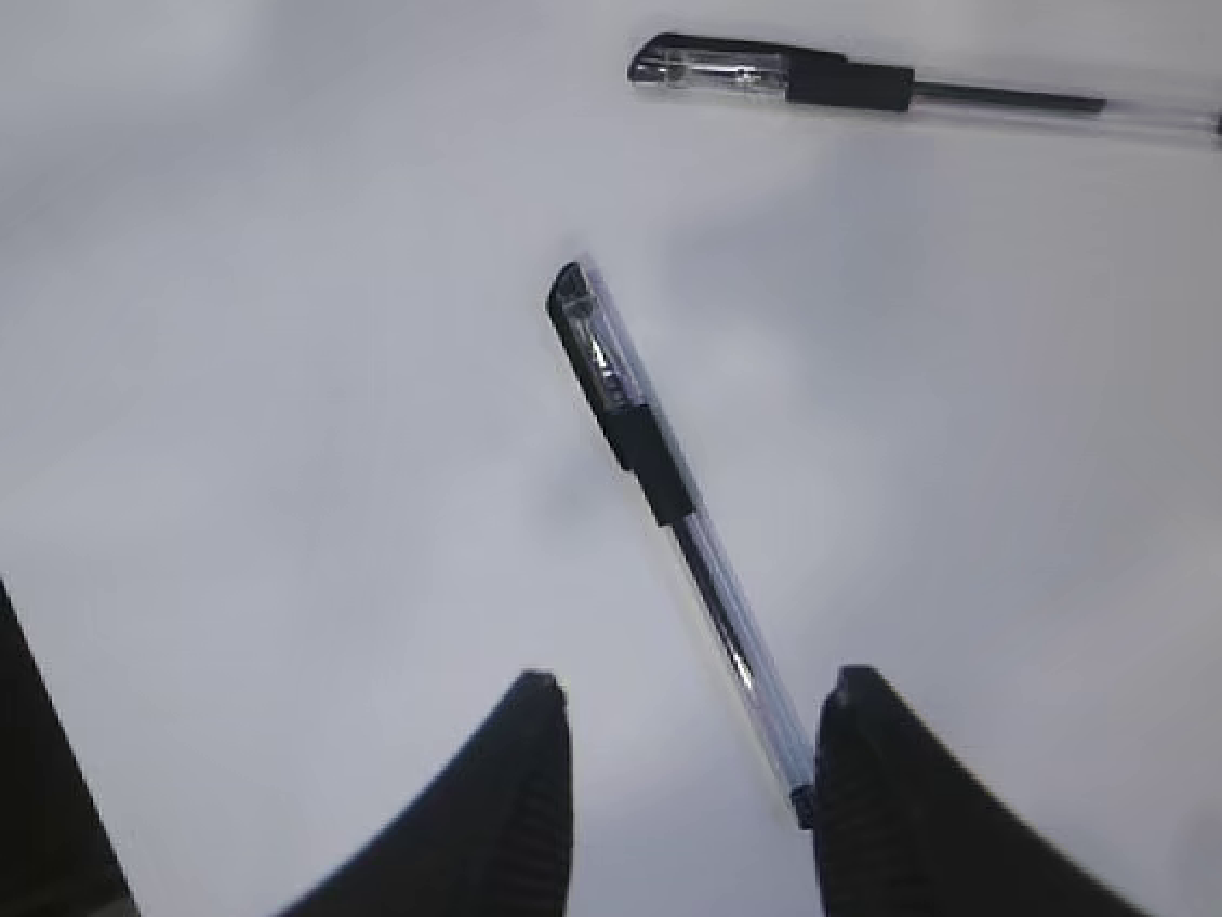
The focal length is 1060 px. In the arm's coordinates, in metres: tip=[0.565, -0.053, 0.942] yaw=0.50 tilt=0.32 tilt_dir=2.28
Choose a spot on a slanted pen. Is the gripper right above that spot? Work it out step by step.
Slanted pen: pixel (675, 509)
Spot straight below the gripper: (717, 514)
Error right in the image: about -0.009 m
Error up in the image: about 0.002 m
Image right, in the arm's axes = (cos(yaw), sin(yaw)) = (cos(0.50), sin(0.50)) = (0.878, 0.479)
Image up, in the arm's axes = (-sin(yaw), cos(yaw)) = (-0.479, 0.878)
Move = error right * image right + error up * image up = -0.009 * (0.878, 0.479) + 0.002 * (-0.479, 0.878) = (-0.009, -0.003) m
New position = tip + move = (0.565, -0.053) + (-0.009, -0.003) = (0.556, -0.056) m
Distance to move = sqrt((-0.009)^2 + (-0.003)^2) = 0.009 m
Lined up (within 0.02 m)? 0.009 < 0.02, so yes
